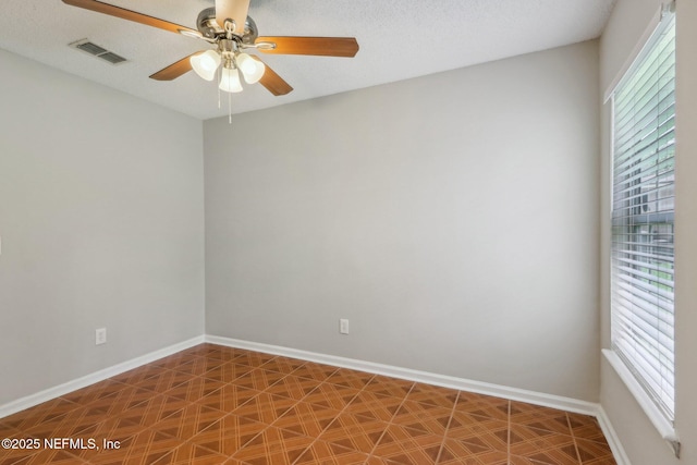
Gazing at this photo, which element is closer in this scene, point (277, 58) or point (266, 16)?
point (266, 16)

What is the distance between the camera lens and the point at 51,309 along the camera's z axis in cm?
255

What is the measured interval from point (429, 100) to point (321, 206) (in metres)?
1.24

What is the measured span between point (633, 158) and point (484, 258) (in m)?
1.07

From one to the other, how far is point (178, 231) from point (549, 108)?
3306 millimetres

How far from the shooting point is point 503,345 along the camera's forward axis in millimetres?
2514

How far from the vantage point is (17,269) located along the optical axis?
2.37 metres

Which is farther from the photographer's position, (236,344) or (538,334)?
(236,344)

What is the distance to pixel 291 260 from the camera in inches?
131

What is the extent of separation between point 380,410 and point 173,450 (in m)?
1.24

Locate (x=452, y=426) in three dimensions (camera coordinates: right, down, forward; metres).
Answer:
(0.63, 1.18, 2.17)

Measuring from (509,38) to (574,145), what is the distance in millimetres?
791

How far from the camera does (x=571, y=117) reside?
90.2 inches

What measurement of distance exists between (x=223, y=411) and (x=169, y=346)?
1389mm

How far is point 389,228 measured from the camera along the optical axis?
288 centimetres

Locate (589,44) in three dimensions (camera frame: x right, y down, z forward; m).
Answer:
(1.51, -1.18, 2.24)

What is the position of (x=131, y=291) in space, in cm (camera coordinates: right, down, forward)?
(-188, 51, 309)

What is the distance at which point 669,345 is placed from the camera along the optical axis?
1335mm

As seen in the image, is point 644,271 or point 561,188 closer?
point 644,271

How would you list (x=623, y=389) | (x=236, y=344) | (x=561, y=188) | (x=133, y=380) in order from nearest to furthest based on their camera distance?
1. (x=623, y=389)
2. (x=561, y=188)
3. (x=133, y=380)
4. (x=236, y=344)

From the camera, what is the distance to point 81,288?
2.73 m

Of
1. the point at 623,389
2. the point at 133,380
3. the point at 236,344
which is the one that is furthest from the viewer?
the point at 236,344

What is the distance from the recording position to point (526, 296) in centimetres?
244
